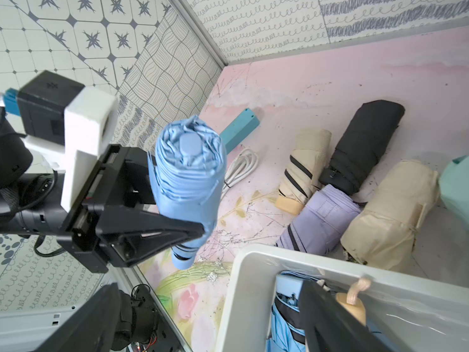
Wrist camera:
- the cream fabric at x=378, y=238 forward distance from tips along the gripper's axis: 14.0 centimetres
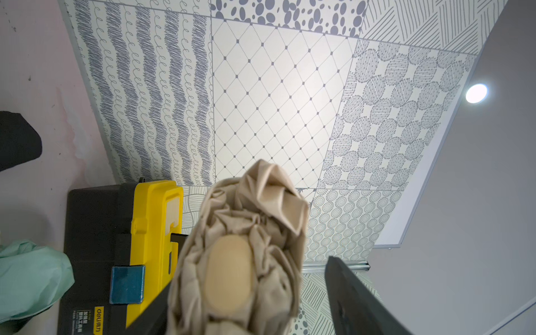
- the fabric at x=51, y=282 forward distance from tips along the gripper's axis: 9.9 centimetres
